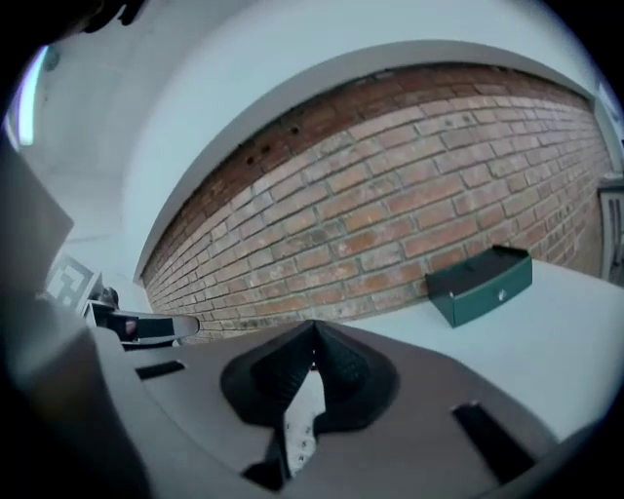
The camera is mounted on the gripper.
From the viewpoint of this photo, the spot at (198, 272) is 66.5 centimeters away.
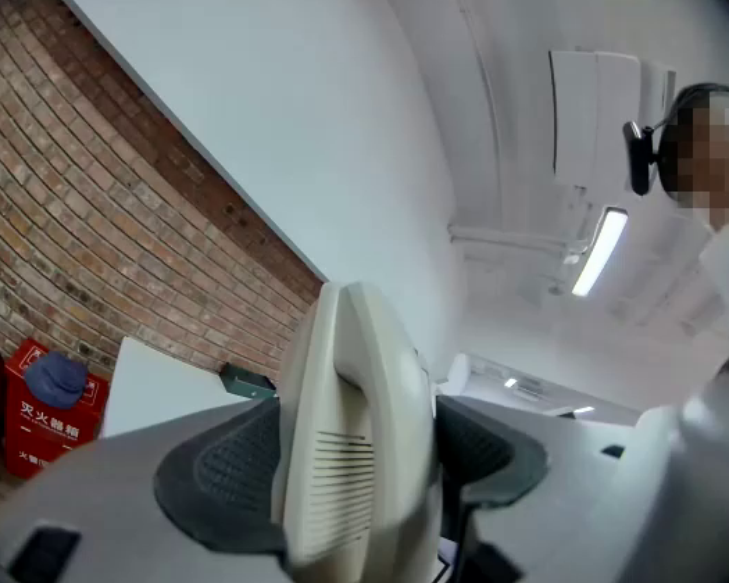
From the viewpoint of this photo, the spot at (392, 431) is 6.1 centimeters away.
